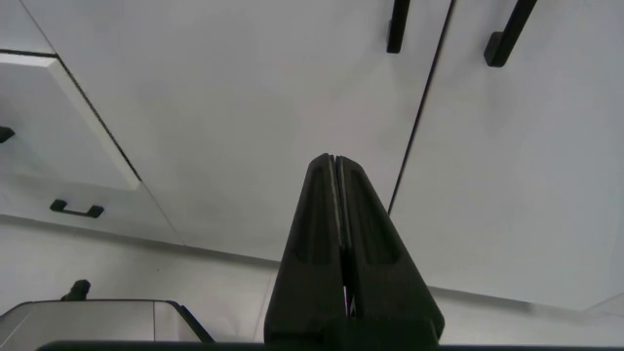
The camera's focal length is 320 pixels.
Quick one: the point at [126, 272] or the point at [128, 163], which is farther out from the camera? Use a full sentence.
Between the point at [128, 163] and the point at [126, 272], the more distant from the lens is the point at [126, 272].
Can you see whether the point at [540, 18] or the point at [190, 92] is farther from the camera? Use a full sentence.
Depth comparison of the point at [540, 18] and the point at [190, 92]: the farther is the point at [190, 92].
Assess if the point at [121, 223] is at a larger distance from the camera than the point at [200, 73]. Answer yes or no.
Yes.
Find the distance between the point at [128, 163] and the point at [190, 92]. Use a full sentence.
The straight-line distance between the point at [128, 163] and the point at [190, 92] is 21.6 cm.
